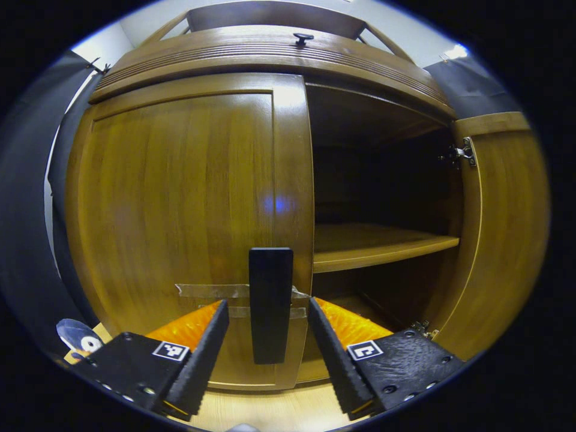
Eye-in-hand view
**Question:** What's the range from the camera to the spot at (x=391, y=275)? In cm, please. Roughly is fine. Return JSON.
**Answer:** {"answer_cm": 39}

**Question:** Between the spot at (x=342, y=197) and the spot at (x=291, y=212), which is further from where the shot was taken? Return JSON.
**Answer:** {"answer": "spot at (x=342, y=197)"}

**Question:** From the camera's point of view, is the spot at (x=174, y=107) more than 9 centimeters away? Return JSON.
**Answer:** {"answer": true}

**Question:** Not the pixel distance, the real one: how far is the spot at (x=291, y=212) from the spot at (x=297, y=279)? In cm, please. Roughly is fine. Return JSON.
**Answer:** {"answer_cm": 6}

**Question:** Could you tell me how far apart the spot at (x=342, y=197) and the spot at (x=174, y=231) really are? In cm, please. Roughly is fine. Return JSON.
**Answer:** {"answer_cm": 43}

